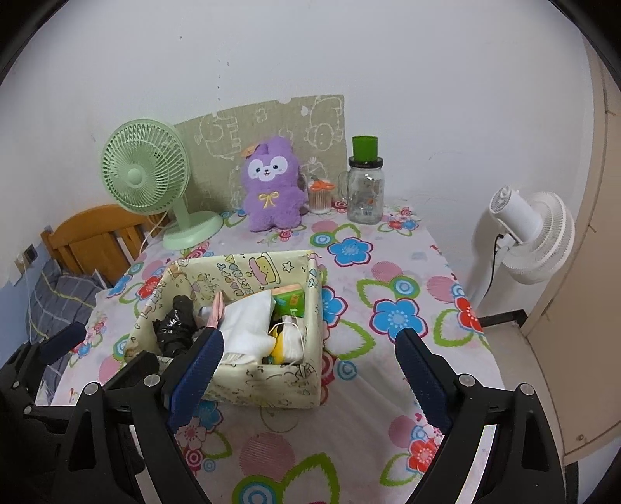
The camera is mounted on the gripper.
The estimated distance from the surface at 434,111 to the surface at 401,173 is 20.2 cm.
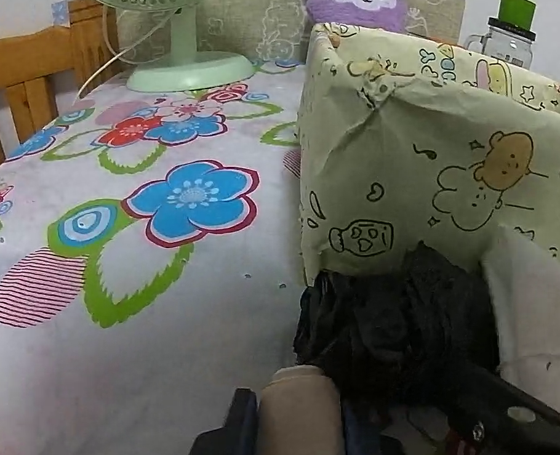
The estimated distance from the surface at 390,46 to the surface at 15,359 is 27.3 cm.
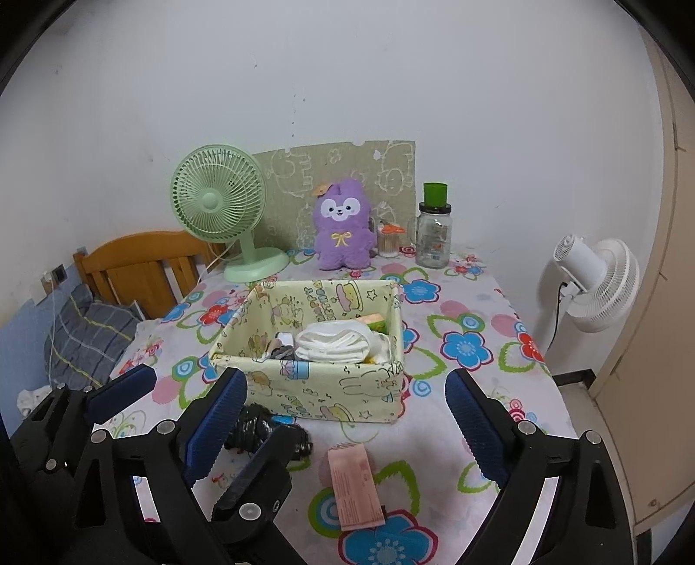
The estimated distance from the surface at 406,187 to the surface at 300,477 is 64.5 cm.
